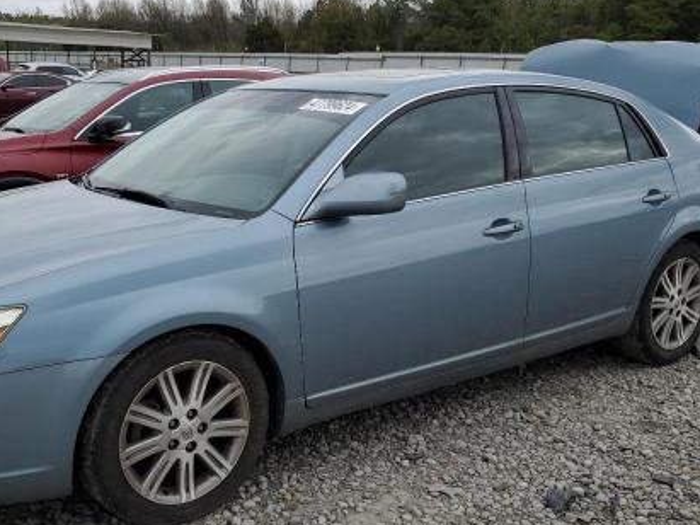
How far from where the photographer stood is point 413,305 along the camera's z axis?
12.4 ft

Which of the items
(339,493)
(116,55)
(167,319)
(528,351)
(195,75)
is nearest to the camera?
(167,319)

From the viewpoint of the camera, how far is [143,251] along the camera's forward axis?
321 cm

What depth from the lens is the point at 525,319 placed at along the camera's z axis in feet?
14.0

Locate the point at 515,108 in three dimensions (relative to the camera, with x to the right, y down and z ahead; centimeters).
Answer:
(78, -73, 439)

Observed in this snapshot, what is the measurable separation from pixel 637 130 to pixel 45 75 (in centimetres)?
2124

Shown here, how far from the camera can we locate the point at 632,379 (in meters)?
5.00

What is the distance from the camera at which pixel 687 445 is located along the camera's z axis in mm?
4204

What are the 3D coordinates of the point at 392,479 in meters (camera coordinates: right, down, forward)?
(0.17, 0.90, 3.75)

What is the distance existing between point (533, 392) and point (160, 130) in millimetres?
2340

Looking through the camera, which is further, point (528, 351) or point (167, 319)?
point (528, 351)

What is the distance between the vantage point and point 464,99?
13.9ft

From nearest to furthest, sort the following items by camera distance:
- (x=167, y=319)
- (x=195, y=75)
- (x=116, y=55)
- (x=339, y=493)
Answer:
(x=167, y=319)
(x=339, y=493)
(x=195, y=75)
(x=116, y=55)

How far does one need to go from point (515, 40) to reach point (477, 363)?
7003 cm

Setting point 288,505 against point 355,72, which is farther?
point 355,72

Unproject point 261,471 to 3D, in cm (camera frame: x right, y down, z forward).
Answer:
(-37, 87, 376)

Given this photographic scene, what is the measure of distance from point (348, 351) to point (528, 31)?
70920 mm

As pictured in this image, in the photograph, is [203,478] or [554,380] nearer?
[203,478]

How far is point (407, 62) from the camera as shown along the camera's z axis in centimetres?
4536

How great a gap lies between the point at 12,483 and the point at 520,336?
2.37 m

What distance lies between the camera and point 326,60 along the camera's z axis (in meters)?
47.1

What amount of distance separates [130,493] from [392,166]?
171 centimetres

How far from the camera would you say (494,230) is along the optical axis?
4.06 metres
